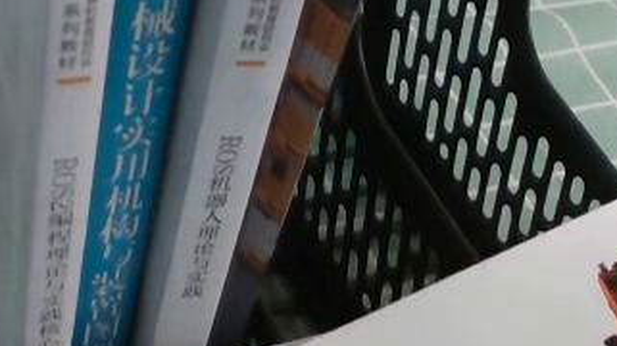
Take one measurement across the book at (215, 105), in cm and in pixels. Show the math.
Physical size: about 2.1 cm
Endpoints: (181, 96), (270, 120)
Size in pixels = sqrt((270 - 181)^2 + (120 - 96)^2) = 92 px
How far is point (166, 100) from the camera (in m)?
0.26
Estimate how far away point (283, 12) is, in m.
0.24
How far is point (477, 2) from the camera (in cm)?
48.1
